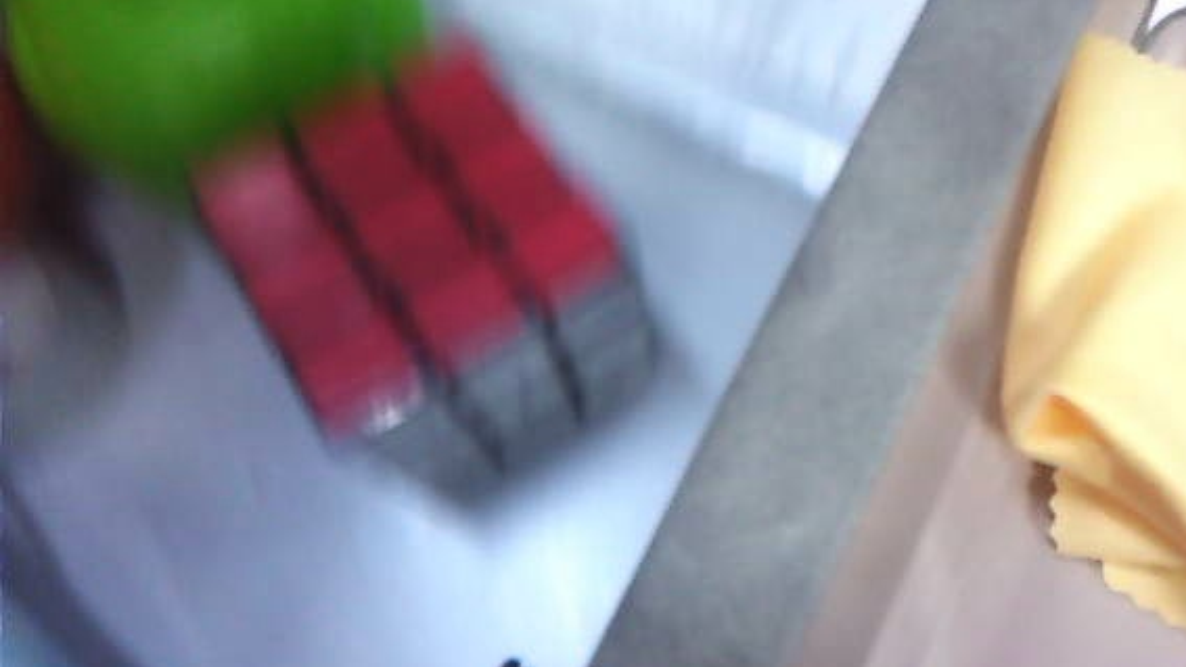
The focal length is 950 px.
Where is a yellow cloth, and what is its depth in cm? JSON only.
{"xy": [1168, 352], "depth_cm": 12.8}
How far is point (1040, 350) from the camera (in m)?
0.13
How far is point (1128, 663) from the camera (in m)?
0.13
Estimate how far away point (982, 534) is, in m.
0.14
